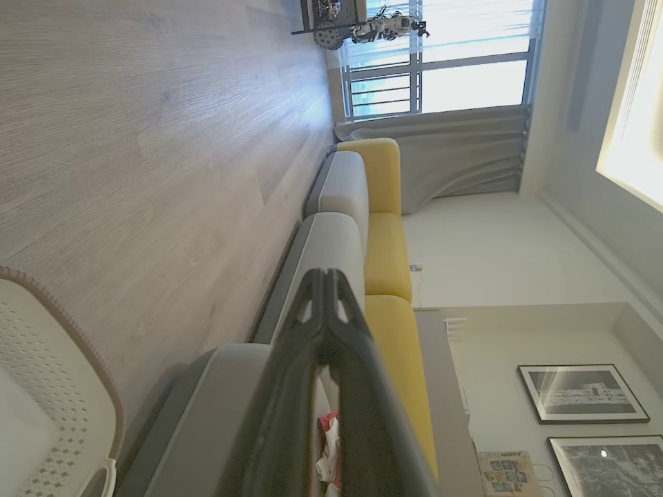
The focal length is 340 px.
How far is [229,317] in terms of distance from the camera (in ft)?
3.527

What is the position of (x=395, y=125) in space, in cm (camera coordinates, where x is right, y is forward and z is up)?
(68.3, 358.8, 133.9)

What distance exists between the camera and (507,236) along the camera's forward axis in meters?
3.225

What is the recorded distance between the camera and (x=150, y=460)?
564 mm

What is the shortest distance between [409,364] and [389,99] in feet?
9.923

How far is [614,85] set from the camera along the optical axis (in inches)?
111.42

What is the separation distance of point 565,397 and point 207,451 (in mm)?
2386

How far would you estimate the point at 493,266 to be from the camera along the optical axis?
2.832 metres

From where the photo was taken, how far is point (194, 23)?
3.047ft

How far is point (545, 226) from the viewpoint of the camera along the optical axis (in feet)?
10.947

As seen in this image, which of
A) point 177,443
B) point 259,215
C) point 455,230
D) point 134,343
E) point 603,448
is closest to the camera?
point 177,443

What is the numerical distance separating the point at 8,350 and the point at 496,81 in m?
4.385

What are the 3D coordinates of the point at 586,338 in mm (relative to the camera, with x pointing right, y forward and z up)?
(1916, 2492, -679)

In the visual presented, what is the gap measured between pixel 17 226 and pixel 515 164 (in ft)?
14.014

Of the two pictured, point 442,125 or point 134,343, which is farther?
point 442,125

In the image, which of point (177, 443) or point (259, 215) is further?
point (259, 215)

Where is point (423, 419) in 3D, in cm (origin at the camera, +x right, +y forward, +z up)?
(39.5, 146.3, -73.8)

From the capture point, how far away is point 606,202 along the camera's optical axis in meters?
2.989

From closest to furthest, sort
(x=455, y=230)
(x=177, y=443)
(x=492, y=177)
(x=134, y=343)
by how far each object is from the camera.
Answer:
(x=177, y=443) → (x=134, y=343) → (x=455, y=230) → (x=492, y=177)

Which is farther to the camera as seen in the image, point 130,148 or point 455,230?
point 455,230

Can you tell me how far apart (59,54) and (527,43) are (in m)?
4.276

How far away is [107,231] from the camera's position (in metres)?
0.614

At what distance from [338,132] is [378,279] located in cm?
192.8
